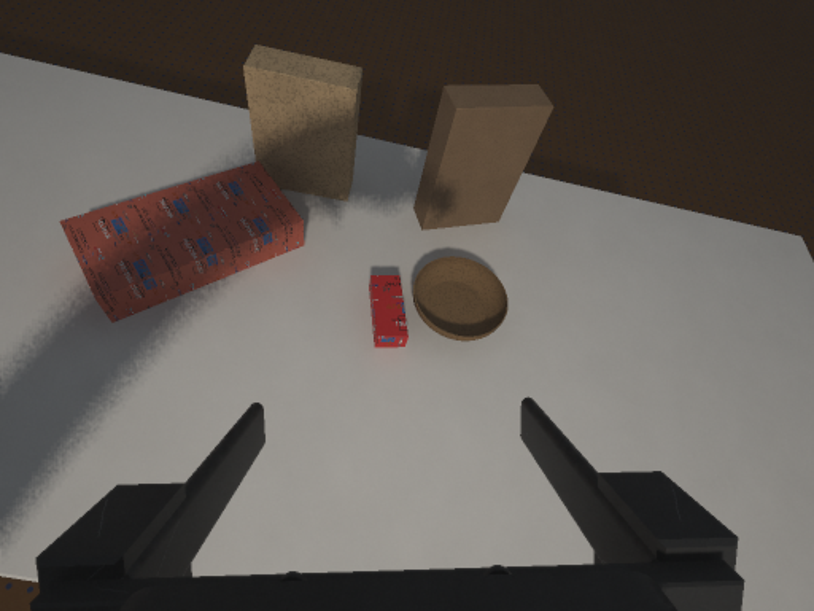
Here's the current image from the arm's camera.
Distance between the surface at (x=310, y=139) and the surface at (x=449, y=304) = 9.7 inches
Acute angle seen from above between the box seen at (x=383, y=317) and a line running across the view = 83 deg
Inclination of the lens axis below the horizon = 56 deg
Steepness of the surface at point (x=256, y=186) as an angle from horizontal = 0 deg
